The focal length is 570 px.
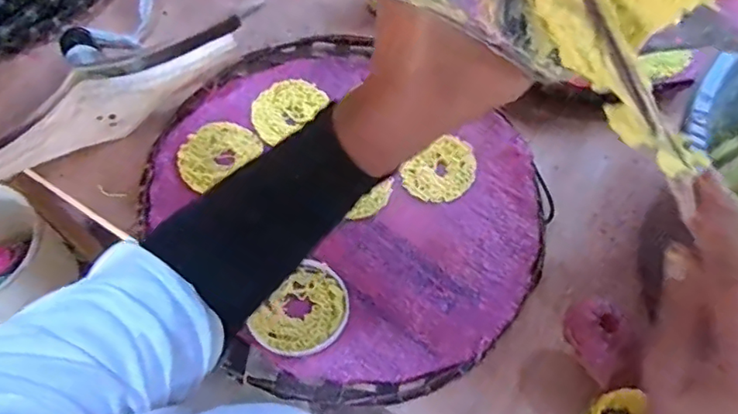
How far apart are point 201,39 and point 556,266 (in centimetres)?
41.2

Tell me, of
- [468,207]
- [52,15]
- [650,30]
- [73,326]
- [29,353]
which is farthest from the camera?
[52,15]

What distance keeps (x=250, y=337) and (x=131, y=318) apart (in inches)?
6.86

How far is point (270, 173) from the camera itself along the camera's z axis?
1.195ft

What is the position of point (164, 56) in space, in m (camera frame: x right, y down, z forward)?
(-0.199, -0.147, 0.554)

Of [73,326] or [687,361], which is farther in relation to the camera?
[73,326]

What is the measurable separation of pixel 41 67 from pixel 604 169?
607 mm

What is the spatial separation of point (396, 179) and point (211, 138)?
0.629 ft

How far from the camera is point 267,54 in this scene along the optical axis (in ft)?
2.075

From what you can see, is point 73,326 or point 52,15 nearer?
point 73,326

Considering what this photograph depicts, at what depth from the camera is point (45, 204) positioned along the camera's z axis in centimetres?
106.7

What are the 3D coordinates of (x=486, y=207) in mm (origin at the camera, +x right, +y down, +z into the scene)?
(116, 1, 559)

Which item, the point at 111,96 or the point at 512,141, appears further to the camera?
the point at 512,141

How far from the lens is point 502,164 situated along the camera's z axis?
0.580 metres

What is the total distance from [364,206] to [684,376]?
348 mm

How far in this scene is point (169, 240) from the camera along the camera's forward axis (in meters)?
0.365

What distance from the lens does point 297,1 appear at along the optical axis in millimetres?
655

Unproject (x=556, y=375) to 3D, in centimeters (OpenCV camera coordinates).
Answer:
(16.5, 14.9, 50.0)

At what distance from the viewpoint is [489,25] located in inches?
8.37

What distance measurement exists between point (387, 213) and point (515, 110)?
18.8cm

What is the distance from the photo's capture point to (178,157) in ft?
1.843

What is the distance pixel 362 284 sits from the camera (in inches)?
20.20

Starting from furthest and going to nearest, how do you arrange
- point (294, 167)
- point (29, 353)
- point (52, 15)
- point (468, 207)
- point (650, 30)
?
1. point (52, 15)
2. point (468, 207)
3. point (294, 167)
4. point (29, 353)
5. point (650, 30)
